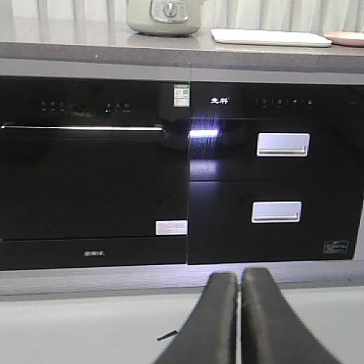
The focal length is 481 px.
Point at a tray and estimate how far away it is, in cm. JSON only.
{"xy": [272, 38], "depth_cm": 163.0}
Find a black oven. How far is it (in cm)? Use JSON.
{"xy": [81, 171], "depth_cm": 143.6}
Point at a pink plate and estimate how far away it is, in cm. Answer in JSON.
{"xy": [353, 38], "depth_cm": 155.7}
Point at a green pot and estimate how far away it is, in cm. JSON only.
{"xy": [162, 10], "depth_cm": 149.0}
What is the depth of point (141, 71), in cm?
134.2
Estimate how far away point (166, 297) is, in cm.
165.1
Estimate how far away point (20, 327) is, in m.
1.468
